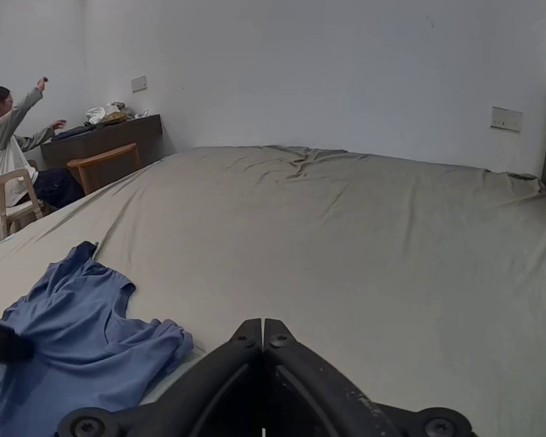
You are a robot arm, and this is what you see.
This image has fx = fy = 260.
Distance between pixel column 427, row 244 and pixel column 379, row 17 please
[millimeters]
1000 millimeters
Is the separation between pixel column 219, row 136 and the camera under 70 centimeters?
nope
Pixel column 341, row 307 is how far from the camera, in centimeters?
37.4 centimeters
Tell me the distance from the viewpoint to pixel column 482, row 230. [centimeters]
50.7 centimeters
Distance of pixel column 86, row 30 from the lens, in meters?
1.471 meters
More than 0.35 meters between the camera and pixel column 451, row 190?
yep
